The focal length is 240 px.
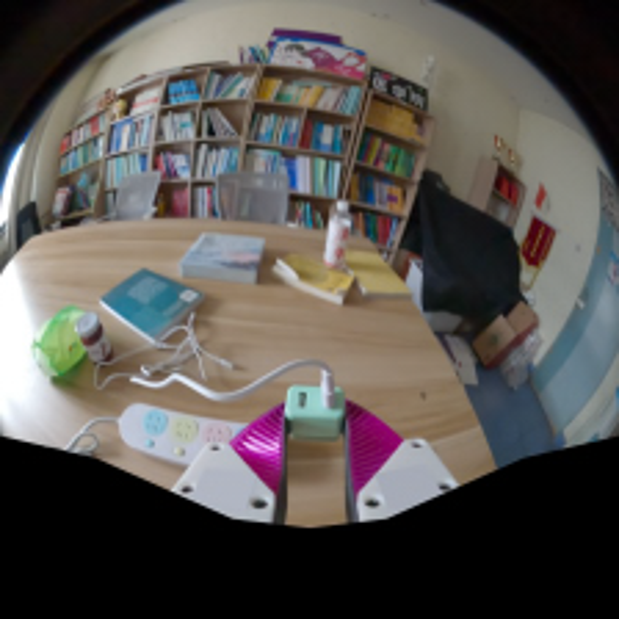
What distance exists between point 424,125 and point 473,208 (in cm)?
90.5

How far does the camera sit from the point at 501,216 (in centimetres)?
204.6

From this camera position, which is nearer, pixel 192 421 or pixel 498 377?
pixel 192 421

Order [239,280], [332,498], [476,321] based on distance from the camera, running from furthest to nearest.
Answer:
1. [476,321]
2. [239,280]
3. [332,498]

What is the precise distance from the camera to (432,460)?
7.2 cm

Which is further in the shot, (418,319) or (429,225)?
(429,225)

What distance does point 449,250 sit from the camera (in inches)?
65.04

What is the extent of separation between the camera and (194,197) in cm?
162.9

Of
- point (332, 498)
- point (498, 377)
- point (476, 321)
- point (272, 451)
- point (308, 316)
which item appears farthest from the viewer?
point (476, 321)

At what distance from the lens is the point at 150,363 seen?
347 mm

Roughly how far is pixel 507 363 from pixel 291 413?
220.0 centimetres

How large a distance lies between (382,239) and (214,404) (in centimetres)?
206.1

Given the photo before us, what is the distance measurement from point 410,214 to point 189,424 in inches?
84.77

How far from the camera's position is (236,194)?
4.140ft

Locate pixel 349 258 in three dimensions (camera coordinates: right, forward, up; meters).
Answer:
(0.132, 0.788, 0.169)

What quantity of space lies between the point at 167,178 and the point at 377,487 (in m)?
2.129

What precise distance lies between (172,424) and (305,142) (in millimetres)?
1894

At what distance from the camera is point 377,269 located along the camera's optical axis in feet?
2.500

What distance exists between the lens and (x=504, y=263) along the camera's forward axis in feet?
5.670

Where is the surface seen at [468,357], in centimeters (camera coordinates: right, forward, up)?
(126.3, 159.6, -38.9)

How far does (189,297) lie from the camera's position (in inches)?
18.81

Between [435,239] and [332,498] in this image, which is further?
[435,239]

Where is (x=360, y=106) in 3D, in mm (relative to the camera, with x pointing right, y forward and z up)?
(394, 1335, 1580)
